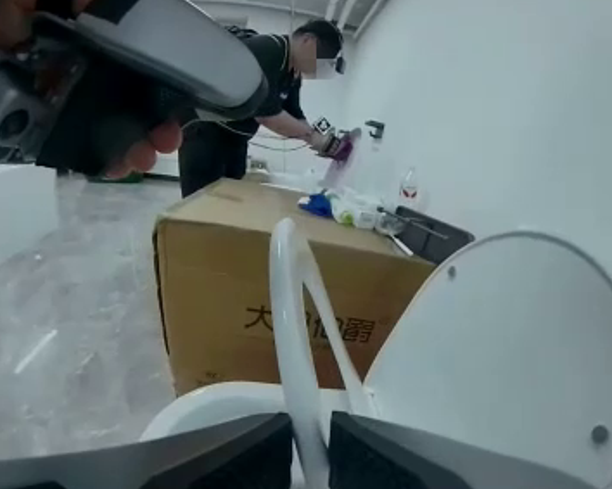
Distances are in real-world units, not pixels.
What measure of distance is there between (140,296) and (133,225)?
117.3 cm

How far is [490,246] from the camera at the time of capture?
0.290 metres

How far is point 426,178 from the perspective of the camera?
1031 millimetres

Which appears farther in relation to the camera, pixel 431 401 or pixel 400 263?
pixel 400 263

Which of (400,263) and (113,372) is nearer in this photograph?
(400,263)

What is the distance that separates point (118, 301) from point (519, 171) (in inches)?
66.40

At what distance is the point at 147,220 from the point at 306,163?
7.502 feet

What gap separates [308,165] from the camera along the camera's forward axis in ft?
12.357

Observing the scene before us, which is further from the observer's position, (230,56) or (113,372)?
(113,372)

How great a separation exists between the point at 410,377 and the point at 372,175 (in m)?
1.556

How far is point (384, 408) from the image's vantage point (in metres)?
0.396

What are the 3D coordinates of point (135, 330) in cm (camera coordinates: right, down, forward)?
(-76.7, 36.1, 101.0)

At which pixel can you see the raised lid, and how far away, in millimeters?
(524, 351), 195 millimeters

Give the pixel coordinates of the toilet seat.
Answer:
(291,351)

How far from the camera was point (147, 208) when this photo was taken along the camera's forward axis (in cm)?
262.8

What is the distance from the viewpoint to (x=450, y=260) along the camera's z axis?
362 millimetres

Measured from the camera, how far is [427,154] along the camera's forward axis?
1.043 meters

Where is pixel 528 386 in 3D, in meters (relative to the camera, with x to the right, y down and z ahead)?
(0.212, 0.127, 0.176)

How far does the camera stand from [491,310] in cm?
25.6
